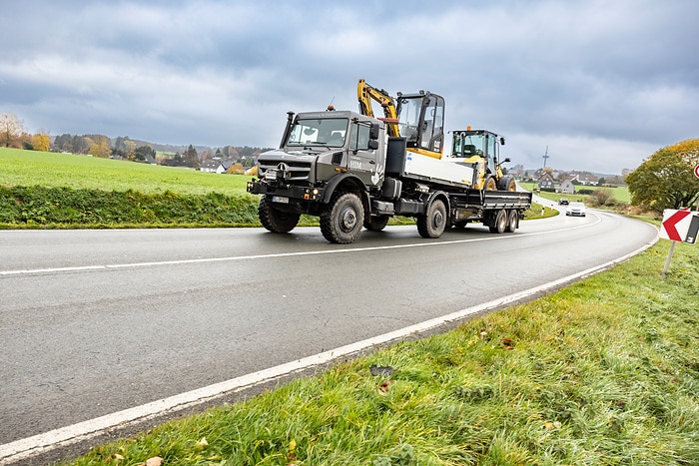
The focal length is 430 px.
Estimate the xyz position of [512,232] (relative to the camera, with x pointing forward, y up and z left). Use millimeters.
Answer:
(18719, 43, -7103)

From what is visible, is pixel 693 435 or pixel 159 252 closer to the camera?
pixel 693 435

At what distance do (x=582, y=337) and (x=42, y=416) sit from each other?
4475 mm

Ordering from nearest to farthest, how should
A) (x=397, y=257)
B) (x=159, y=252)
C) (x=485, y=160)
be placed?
(x=159, y=252), (x=397, y=257), (x=485, y=160)

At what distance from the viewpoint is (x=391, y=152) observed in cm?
1176

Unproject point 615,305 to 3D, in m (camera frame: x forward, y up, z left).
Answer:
(5.86, -0.99, -3.62)

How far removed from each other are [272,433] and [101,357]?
168 cm

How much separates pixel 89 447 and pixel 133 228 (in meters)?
9.36

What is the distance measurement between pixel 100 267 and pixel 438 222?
9819 mm

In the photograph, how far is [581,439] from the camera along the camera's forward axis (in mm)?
2604

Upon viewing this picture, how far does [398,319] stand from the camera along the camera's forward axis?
471 cm

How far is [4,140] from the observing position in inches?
2800

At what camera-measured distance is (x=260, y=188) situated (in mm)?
9883

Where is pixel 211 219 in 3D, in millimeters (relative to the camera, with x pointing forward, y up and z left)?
(13023, 423, 4186)

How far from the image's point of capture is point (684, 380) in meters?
3.81

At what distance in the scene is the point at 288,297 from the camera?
5086 mm

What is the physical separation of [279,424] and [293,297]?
286cm

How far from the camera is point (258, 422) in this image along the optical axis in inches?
90.0

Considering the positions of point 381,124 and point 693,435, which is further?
point 381,124

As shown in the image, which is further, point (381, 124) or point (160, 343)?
point (381, 124)

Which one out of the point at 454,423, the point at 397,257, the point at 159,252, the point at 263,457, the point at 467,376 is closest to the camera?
the point at 263,457

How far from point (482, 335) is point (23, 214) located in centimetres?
1066

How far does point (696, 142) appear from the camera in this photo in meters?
53.6
